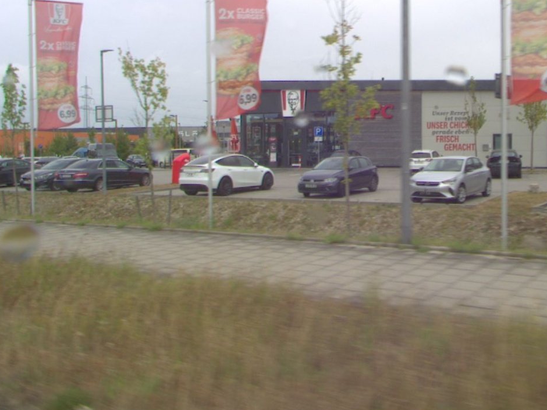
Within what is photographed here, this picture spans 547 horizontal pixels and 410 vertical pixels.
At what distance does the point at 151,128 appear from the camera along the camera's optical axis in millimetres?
17226

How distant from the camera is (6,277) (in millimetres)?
7589

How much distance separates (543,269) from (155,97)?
13.8 m

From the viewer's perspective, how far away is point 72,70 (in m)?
19.8

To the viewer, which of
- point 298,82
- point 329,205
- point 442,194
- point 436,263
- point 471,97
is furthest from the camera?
point 298,82

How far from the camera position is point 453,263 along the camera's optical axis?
705 centimetres

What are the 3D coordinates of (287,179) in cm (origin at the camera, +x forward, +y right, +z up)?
(3232, 85, 137)

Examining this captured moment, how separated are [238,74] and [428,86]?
26969mm

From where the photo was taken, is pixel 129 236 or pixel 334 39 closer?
pixel 129 236

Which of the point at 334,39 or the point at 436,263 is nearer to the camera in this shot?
the point at 436,263

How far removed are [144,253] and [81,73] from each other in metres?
12.8

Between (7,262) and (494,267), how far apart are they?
646cm

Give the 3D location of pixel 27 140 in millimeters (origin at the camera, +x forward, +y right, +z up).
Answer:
(22060, -8726, 2296)

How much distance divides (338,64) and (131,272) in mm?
7442

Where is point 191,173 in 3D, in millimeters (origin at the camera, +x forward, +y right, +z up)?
(23058, -3125, 1229)

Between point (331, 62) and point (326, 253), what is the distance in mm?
7511

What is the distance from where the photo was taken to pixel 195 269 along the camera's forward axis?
762 cm

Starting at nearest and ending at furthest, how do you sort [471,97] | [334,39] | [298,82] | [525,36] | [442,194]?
1. [525,36]
2. [334,39]
3. [442,194]
4. [471,97]
5. [298,82]

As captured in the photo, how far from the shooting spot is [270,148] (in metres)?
43.7

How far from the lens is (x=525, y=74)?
10513mm

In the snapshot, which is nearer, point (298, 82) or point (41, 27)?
point (41, 27)

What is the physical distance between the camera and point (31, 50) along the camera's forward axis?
753 inches

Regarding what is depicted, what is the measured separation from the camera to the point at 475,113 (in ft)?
109
